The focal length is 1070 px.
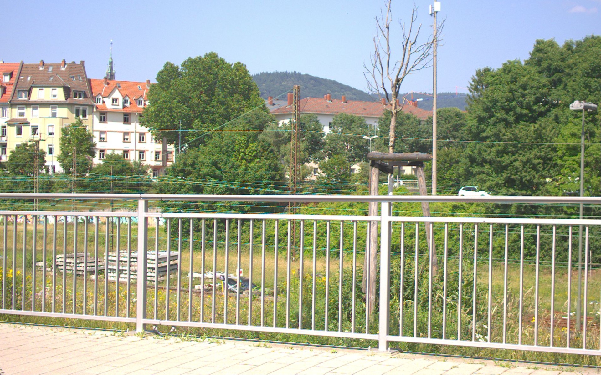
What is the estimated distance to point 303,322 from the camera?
10.3m

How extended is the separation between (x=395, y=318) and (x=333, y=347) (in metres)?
0.99

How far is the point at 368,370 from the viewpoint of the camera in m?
8.30

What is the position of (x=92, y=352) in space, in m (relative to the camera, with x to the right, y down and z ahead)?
(-1.75, 1.44, 9.14)

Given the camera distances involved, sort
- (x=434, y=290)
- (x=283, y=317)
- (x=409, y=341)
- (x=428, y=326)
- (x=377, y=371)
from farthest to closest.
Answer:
(x=283, y=317) → (x=434, y=290) → (x=428, y=326) → (x=409, y=341) → (x=377, y=371)

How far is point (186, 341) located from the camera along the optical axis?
9.67 m

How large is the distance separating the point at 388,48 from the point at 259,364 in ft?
12.5

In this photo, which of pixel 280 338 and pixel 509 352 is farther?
pixel 280 338

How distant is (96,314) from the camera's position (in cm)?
1101

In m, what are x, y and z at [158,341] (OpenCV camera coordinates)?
(-1.29, 1.44, 9.87)

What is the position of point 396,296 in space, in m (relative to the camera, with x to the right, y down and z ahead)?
(0.81, 0.93, 8.91)

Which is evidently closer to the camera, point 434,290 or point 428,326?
point 428,326

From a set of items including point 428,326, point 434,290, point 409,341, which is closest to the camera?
point 409,341

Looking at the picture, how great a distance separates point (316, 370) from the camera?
8.35 m

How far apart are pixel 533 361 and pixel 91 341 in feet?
13.0

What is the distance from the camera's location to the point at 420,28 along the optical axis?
1070 centimetres

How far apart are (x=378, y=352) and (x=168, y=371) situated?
6.63 feet

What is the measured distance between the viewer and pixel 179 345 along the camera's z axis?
9.57 m

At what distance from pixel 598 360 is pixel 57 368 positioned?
423cm

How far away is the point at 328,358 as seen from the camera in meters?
8.92

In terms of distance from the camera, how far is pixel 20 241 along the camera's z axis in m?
10.6

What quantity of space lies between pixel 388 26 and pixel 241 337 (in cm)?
346

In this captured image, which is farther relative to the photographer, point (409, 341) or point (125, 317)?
point (125, 317)
